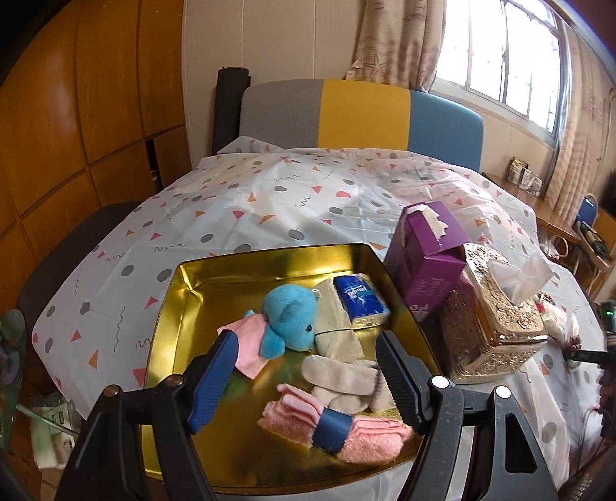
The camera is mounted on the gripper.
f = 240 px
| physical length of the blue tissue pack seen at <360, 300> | 7.4 centimetres |
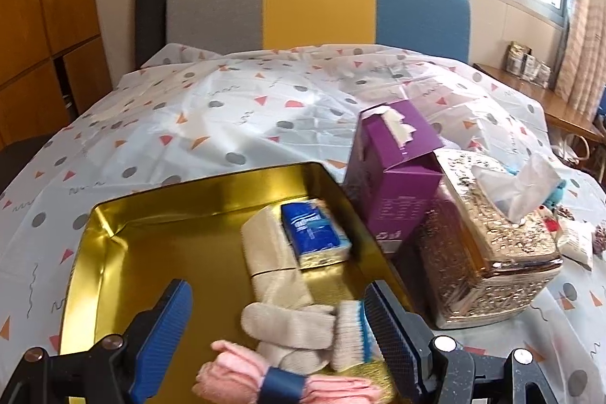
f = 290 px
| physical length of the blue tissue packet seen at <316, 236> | 7.3 centimetres |
